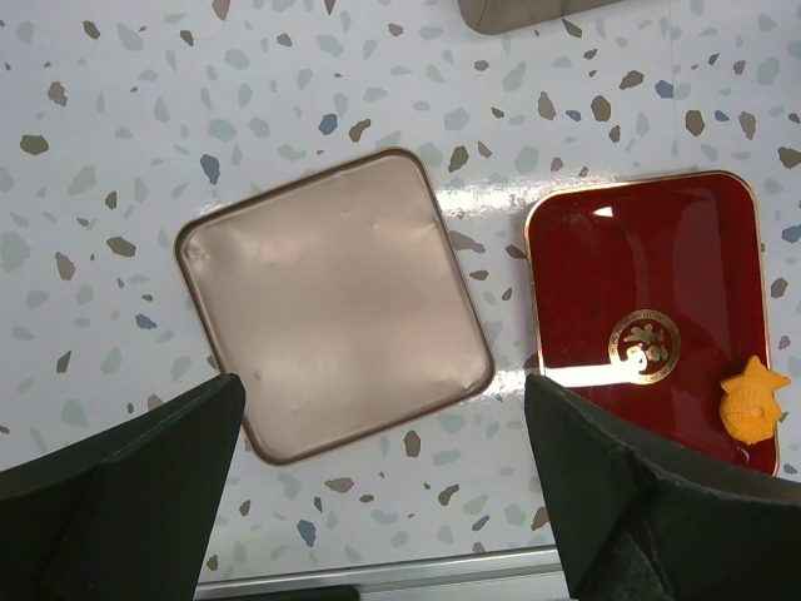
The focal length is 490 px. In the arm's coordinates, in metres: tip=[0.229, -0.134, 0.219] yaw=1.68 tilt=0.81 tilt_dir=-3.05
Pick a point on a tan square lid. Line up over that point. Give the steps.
Tan square lid: at (327, 284)
Spot straight below the gripper: (387, 330)
Error right in the picture ≈ -0.043 m
Error up in the picture ≈ 0.033 m
Picture right, in the arm's axes = (cos(yaw), sin(yaw)) = (cos(1.68), sin(1.68)) = (-0.109, 0.994)
Picture up, in the arm's axes = (-sin(yaw), cos(yaw)) = (-0.994, -0.109)
Move = error right × picture right + error up × picture up = -0.043 × (-0.109, 0.994) + 0.033 × (-0.994, -0.109) = (-0.028, -0.046) m
New position = tip + move = (0.229, -0.134) + (-0.028, -0.046) = (0.201, -0.180) m
Distance to move = √((-0.028)² + (-0.046)²) = 0.054 m
Lined up before moving (within 0.02 m)? 0.054 ≥ 0.02, so no
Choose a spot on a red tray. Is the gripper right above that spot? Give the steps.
Red tray: at (646, 268)
Spot straight below the gripper: (387, 330)
Error right in the picture ≈ 0.190 m
Error up in the picture ≈ 0.046 m
Picture right, in the arm's axes = (cos(yaw), sin(yaw)) = (cos(1.68), sin(1.68)) = (-0.109, 0.994)
Picture up, in the arm's axes = (-sin(yaw), cos(yaw)) = (-0.994, -0.109)
Move = error right × picture right + error up × picture up = 0.190 × (-0.109, 0.994) + 0.046 × (-0.994, -0.109) = (-0.066, 0.184) m
New position = tip + move = (0.229, -0.134) + (-0.066, 0.184) = (0.163, 0.050) m
Distance to move = √((-0.066)² + 0.184²) = 0.195 m
Lined up (within 0.02 m)? 0.195 ≥ 0.02, so no
